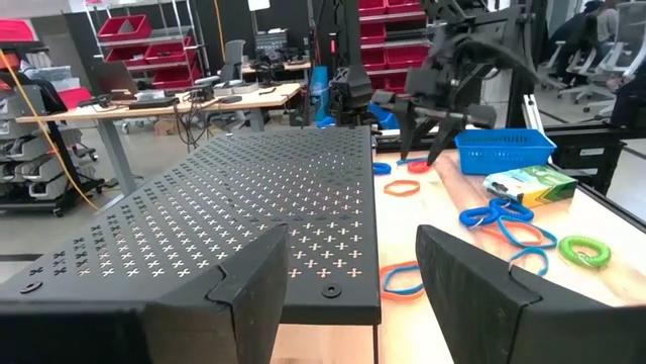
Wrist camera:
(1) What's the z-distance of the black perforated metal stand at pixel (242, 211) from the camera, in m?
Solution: The depth is 0.237 meters.
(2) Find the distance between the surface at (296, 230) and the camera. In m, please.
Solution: It's roughly 0.209 meters from the lens.
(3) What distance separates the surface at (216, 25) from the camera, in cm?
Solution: Looks like 360.7 centimeters.
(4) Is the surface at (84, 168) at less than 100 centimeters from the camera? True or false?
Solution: False
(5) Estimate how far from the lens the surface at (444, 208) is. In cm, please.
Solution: 48.2 centimeters, roughly.
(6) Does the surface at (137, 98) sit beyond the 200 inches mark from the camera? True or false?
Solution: False
